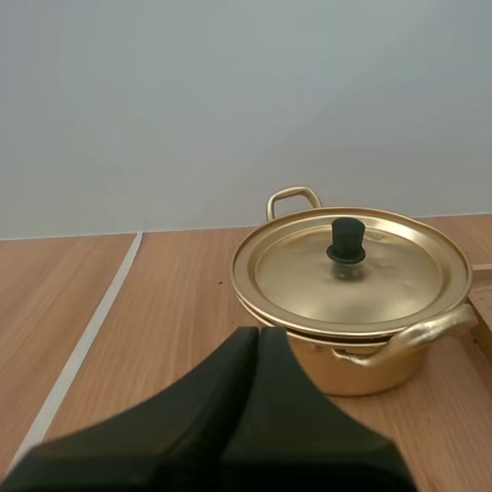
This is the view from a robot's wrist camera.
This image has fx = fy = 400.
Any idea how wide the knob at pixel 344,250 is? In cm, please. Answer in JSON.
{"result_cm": 2.0}

